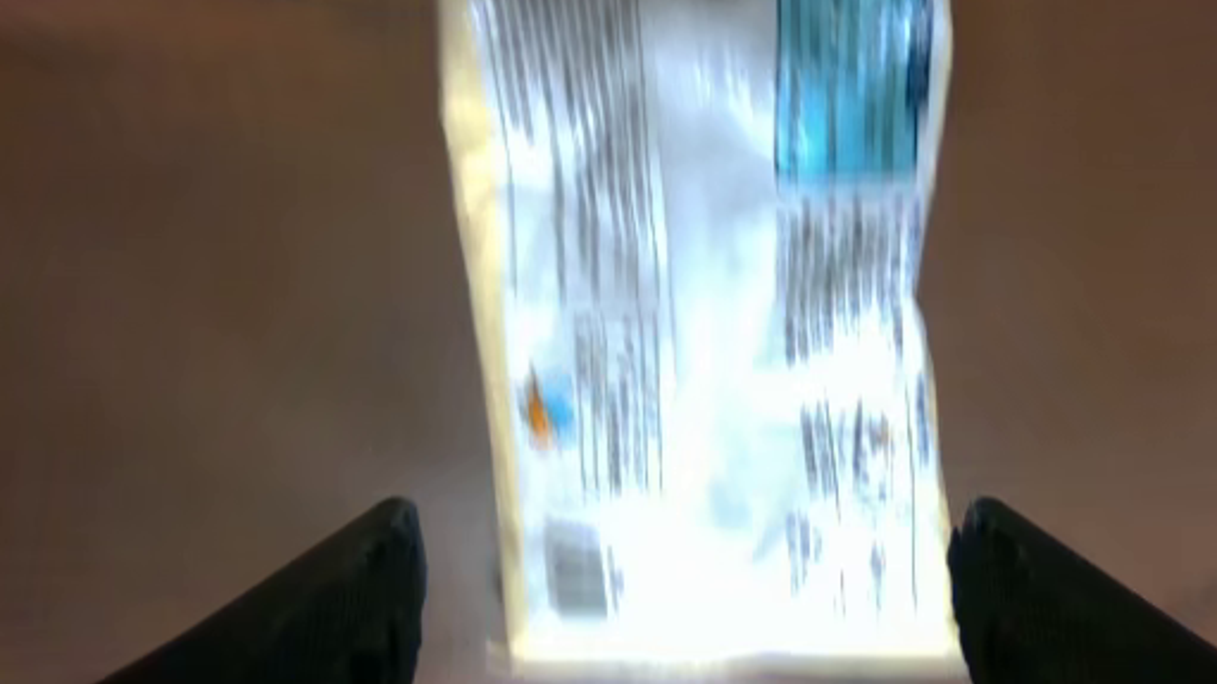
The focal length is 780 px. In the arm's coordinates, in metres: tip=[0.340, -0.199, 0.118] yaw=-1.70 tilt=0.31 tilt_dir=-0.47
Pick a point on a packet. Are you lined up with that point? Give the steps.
Packet: at (694, 29)
Where the gripper would land: (636, 354)
Offset right in the image ≈ 0.012 m
Offset up in the image ≈ 0.072 m
Image right, in the arm's axes = (cos(yaw), sin(yaw)) = (cos(-1.70), sin(-1.70)) = (-0.129, -0.992)
Image up, in the arm's axes = (-sin(yaw), cos(yaw)) = (0.992, -0.129)
Move = offset right × image right + offset up × image up = 0.012 × (-0.129, -0.992) + 0.072 × (0.992, -0.129) = (0.070, -0.021) m
New position = tip + move = (0.340, -0.199) + (0.070, -0.021) = (0.410, -0.220) m
Distance to move = √(0.070² + (-0.021)²) = 0.073 m
Lined up (within 0.02 m)? 0.073 ≥ 0.02, so no
